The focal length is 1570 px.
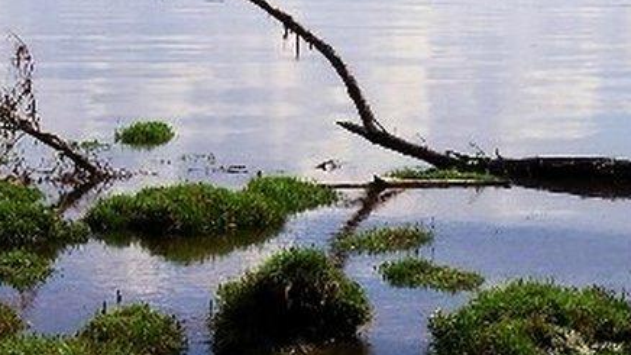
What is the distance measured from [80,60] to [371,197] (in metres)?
27.3

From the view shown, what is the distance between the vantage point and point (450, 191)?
96.8 ft

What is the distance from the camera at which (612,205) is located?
28.6 metres

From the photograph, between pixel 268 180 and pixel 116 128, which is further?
pixel 116 128

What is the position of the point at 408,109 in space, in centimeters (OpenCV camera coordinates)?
(246, -180, 4144)

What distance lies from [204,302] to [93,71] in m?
30.8

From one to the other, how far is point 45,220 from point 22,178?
15.9 ft

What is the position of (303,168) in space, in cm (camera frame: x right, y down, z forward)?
(-25, -18, 3202)

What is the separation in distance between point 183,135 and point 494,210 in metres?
10.9

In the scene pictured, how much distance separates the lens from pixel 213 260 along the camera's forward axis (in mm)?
23330

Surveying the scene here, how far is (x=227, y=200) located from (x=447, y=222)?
380 cm

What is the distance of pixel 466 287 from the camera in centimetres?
2151

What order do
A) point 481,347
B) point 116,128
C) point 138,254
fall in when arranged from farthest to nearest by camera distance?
1. point 116,128
2. point 138,254
3. point 481,347

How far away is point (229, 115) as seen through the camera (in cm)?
4038

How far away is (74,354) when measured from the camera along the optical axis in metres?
16.3

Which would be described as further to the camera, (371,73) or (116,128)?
(371,73)

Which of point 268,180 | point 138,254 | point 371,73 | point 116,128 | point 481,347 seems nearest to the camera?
point 481,347

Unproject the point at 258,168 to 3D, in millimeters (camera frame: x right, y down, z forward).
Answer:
(-1166, -177, 31908)

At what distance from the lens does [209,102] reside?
4318cm

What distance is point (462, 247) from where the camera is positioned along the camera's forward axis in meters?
24.5

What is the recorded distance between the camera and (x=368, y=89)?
4603cm

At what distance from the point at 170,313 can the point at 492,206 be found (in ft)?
33.5

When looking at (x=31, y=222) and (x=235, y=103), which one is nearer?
(x=31, y=222)
